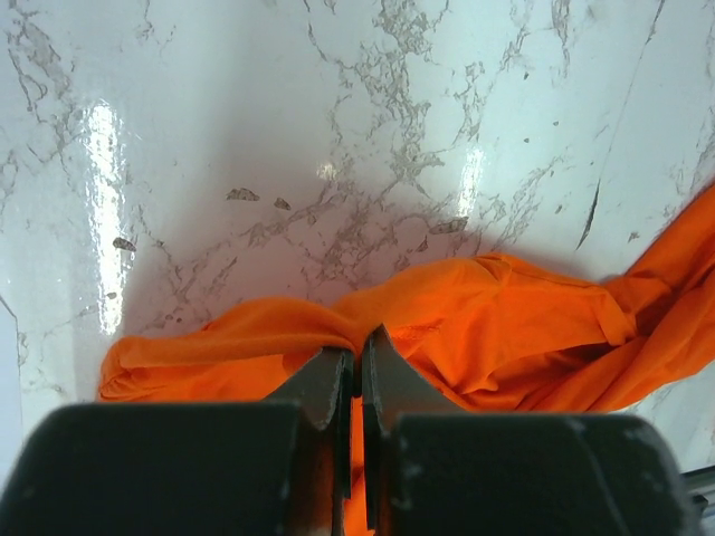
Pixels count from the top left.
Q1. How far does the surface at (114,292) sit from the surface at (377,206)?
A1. 14.5 cm

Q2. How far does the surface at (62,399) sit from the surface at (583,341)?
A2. 33.8 cm

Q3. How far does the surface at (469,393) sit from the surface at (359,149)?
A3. 19.1 cm

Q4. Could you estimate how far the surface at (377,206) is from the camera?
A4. 25.2 cm

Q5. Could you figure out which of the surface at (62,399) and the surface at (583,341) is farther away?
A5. The surface at (583,341)

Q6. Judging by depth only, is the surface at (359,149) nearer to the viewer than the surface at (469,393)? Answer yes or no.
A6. Yes

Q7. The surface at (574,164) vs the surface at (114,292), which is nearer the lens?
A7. The surface at (114,292)

